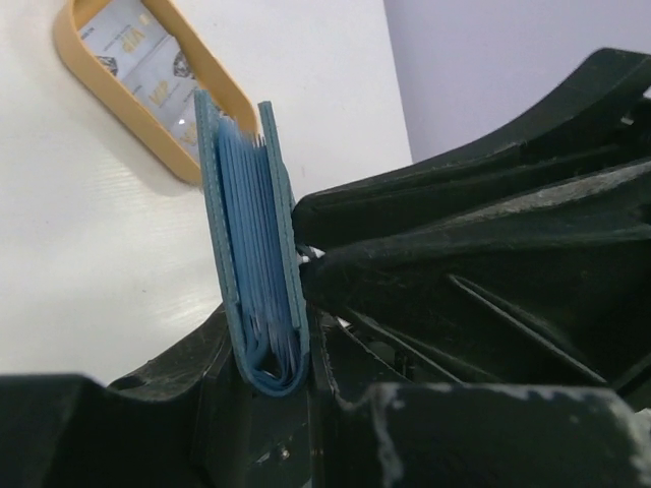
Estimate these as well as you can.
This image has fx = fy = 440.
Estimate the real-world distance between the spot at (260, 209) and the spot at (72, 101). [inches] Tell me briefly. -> It's about 12.7 inches.
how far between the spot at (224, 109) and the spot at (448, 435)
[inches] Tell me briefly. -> Estimated: 18.2 inches.
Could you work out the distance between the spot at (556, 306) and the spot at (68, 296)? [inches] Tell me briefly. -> Straight line: 13.1 inches.
